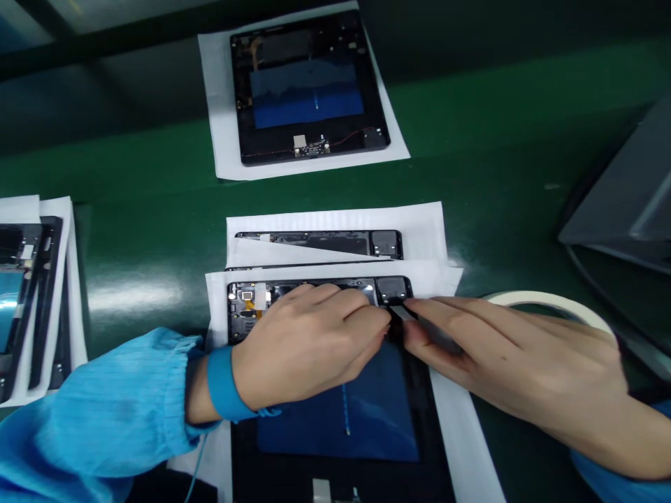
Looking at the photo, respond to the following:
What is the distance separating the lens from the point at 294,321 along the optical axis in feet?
0.474

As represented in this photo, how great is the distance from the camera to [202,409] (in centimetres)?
12.7

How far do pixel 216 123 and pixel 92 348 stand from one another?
365 millimetres

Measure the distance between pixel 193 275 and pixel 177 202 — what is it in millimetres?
114

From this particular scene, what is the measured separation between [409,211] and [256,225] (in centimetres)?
14.3

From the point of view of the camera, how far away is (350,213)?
0.235 meters

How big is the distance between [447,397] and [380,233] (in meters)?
0.174

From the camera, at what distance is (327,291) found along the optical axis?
177 mm

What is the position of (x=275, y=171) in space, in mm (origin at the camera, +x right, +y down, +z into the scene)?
(-64, -115, 238)

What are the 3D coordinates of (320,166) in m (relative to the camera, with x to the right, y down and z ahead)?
(-0.017, -0.119, 0.246)

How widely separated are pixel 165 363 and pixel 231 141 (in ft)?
0.973

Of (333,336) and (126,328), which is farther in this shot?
(126,328)

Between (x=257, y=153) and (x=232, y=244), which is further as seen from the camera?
(x=257, y=153)

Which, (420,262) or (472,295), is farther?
(472,295)

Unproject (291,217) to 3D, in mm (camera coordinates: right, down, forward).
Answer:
(-44, -45, 225)

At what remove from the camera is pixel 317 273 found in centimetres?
20.8

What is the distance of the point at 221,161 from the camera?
0.233 m

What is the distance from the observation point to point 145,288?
0.620 ft

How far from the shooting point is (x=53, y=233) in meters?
0.169

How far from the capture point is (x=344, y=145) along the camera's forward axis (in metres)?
0.257

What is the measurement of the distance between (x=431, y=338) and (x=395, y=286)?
0.178 ft
